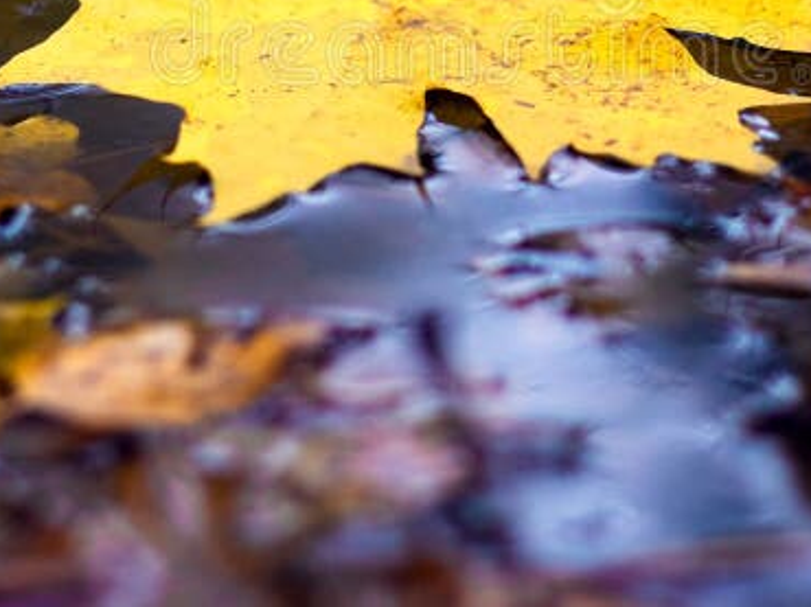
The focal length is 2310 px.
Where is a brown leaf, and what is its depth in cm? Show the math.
Pixel: (156, 373)
Edges: (14, 393), (321, 340)
Size in the image = √((321 - 14)² + (393 - 340)²) = 312 px
Real size ≈ 3.8 cm
Distance from the camera = focal length · real size / size in the image = 2310 · 3.8 / 312 = 28.1 cm
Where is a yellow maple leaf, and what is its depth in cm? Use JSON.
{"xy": [487, 1], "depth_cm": 33.9}
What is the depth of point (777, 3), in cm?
33.4
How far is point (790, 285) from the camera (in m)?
0.298
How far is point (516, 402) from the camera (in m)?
0.286
